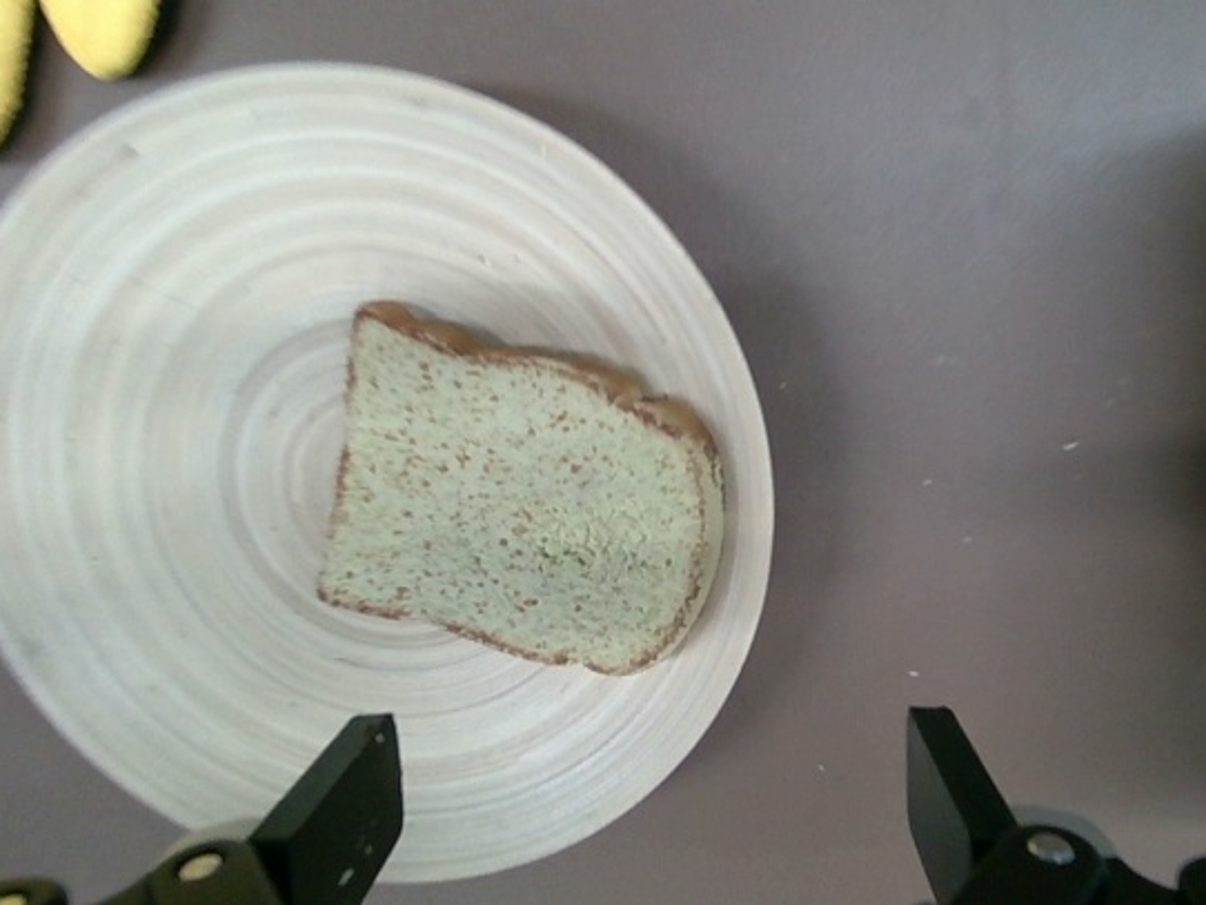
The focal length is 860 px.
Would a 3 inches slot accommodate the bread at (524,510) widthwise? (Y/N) N
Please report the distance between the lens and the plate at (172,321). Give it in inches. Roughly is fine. approximately 12 inches
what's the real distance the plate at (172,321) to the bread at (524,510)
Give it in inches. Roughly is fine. approximately 6 inches
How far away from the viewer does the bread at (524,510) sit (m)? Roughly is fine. approximately 0.31 meters
